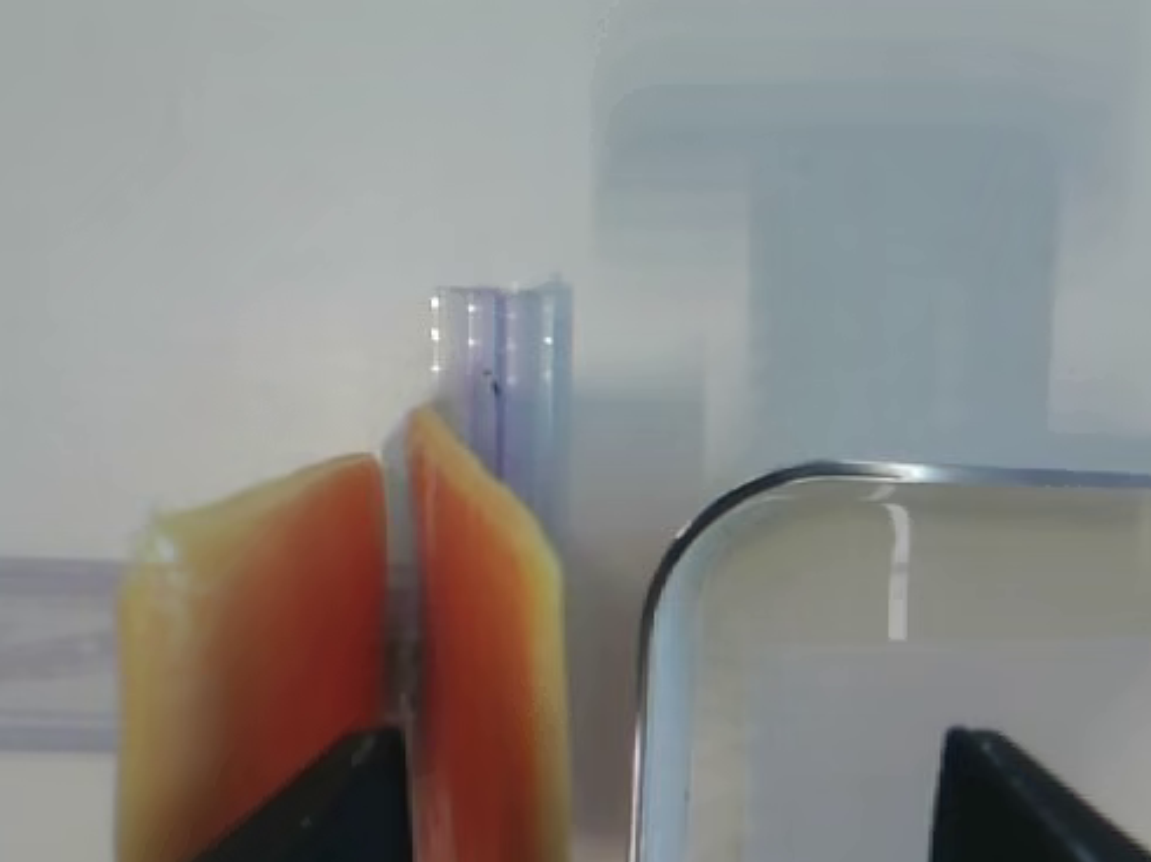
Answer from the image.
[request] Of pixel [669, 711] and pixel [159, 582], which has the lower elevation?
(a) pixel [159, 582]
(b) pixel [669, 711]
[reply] (b) pixel [669, 711]
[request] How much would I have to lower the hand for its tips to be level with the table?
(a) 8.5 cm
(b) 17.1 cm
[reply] (a) 8.5 cm
